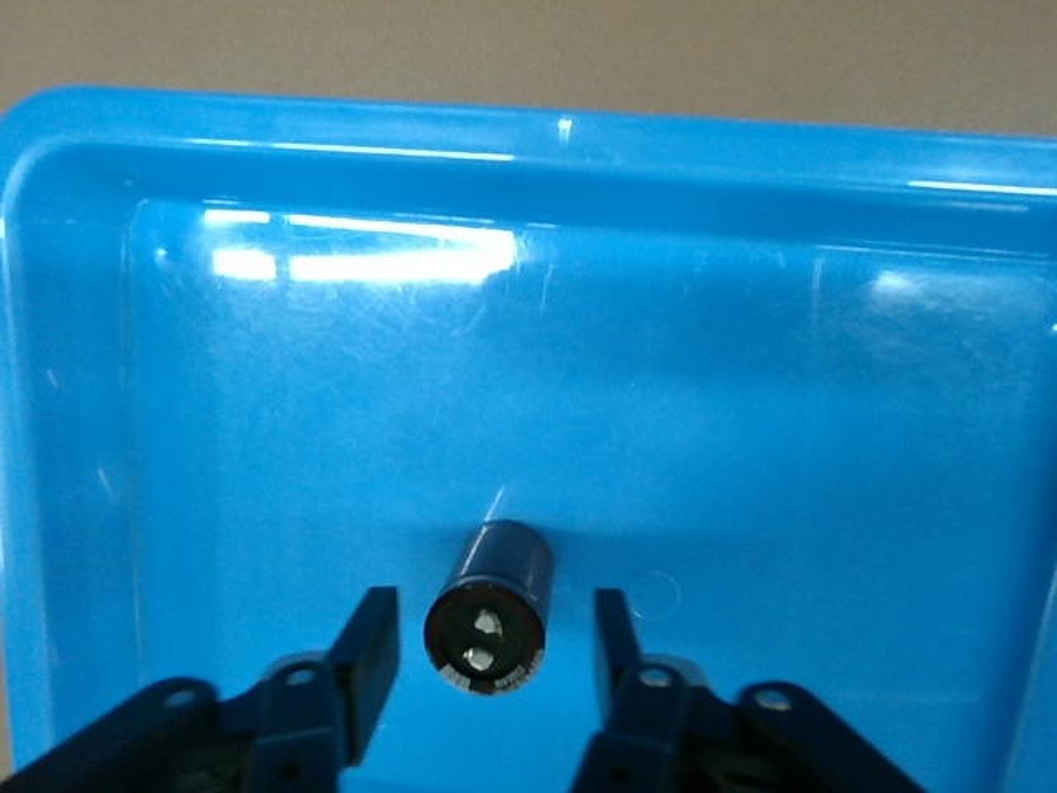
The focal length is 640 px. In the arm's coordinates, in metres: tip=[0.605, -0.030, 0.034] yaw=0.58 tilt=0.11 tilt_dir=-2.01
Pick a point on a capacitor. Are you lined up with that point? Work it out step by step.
Capacitor: at (486, 620)
Where the gripper would land: (493, 645)
Gap right in the picture: about 0.000 m
Gap up in the picture: about 0.011 m
Picture right, in the arm's axes = (cos(yaw), sin(yaw)) = (cos(0.58), sin(0.58)) = (0.836, 0.548)
Picture up, in the arm's axes = (-sin(yaw), cos(yaw)) = (-0.548, 0.836)
Move = gap right * picture right + gap up * picture up = 0.000 * (0.836, 0.548) + 0.011 * (-0.548, 0.836) = (-0.006, 0.009) m
New position = tip + move = (0.605, -0.030) + (-0.006, 0.009) = (0.599, -0.021) m
Length of the move = sqrt((-0.006)^2 + 0.009^2) = 0.011 m
Lined up (within 0.02 m)? 0.011 < 0.02, so yes
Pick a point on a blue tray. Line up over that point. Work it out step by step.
Blue tray: at (314, 337)
Where the gripper would land: (493, 645)
Gap right in the picture: about -0.059 m
Gap up in the picture: about 0.078 m
Picture right, in the arm's axes = (cos(yaw), sin(yaw)) = (cos(0.58), sin(0.58)) = (0.836, 0.548)
Picture up, in the arm's axes = (-sin(yaw), cos(yaw)) = (-0.548, 0.836)
Move = gap right * picture right + gap up * picture up = -0.059 * (0.836, 0.548) + 0.078 * (-0.548, 0.836) = (-0.092, 0.033) m
New position = tip + move = (0.605, -0.030) + (-0.092, 0.033) = (0.513, 0.003) m
Length of the move = sqrt((-0.092)^2 + 0.033^2) = 0.098 m
Lined up before the move (within 0.02 m)? 0.098 >= 0.02, so no
